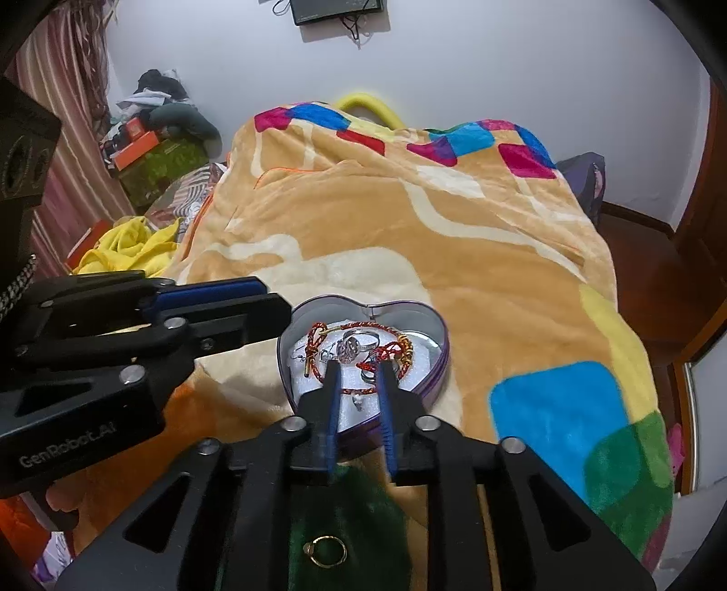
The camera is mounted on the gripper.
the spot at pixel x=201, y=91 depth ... 113.0 cm
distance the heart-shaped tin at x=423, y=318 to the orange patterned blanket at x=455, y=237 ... 10.5 cm
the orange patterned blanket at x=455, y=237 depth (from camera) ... 23.0 cm
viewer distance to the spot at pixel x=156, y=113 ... 99.6 cm
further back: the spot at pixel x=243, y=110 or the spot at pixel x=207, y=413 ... the spot at pixel x=243, y=110
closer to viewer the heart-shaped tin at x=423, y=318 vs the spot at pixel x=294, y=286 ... the heart-shaped tin at x=423, y=318
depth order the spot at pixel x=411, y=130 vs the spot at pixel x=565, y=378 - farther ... the spot at pixel x=411, y=130
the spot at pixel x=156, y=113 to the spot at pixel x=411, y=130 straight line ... 141.6 cm
